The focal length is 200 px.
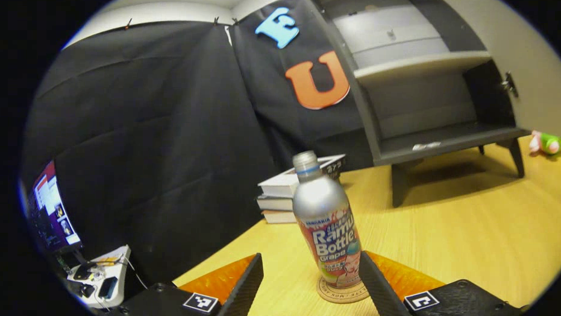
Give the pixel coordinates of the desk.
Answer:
(473, 242)

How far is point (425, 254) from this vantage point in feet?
0.649

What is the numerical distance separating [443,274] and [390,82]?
0.511 meters

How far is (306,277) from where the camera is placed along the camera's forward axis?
10.37 inches

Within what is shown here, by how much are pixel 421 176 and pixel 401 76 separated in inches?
13.23

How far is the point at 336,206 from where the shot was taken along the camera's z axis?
7.04 inches

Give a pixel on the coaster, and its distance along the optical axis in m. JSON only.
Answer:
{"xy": [344, 292], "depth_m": 0.190}

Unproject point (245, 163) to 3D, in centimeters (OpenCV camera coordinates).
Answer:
(-17.6, 3.1, 95.3)

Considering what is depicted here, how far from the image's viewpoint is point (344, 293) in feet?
0.611

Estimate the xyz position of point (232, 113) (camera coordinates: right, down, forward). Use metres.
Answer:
(-0.252, -0.263, 0.957)

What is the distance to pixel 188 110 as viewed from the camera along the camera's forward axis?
33.31 inches

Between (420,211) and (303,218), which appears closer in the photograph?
(303,218)

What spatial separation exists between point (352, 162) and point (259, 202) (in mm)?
456

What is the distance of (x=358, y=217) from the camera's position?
0.406 m

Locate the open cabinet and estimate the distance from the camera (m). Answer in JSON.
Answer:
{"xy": [413, 91], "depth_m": 0.441}

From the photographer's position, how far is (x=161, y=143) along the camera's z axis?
765mm

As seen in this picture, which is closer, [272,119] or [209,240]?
[209,240]

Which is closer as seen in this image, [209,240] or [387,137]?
[387,137]

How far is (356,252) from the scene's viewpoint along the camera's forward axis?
0.189m

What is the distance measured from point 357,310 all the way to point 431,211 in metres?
0.278

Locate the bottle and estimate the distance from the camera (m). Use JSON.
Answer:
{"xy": [328, 227], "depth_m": 0.179}
